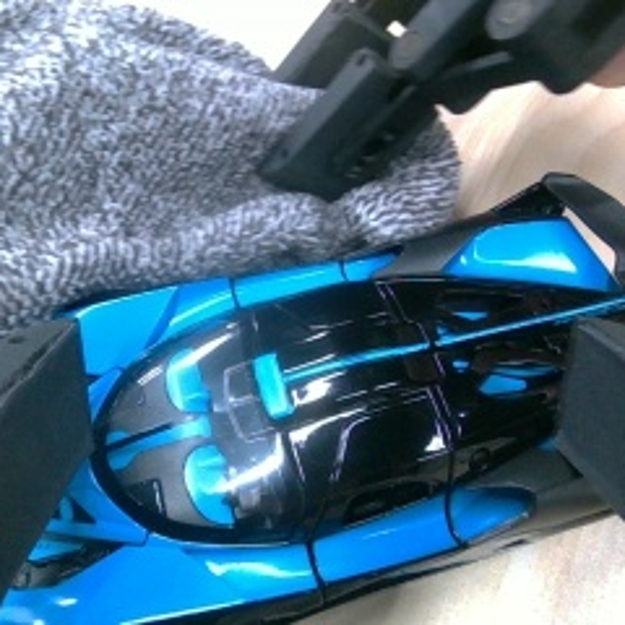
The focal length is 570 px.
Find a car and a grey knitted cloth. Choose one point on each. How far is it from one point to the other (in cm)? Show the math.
Car: pixel (326, 459), depth ≈ 9.2 cm
Grey knitted cloth: pixel (79, 123), depth ≈ 11.2 cm
Gap across the image ≈ 7.7 cm
Depth gap = 11.2 - 9.2 = 2.0 cm
Straight-line distance = sqrt(gap across the image^2 + depth gap^2) = sqrt(7.7^2 + 2.0^2) = 8.0 cm
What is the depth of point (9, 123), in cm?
10.5
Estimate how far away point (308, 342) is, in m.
0.100
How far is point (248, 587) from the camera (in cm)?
8.8
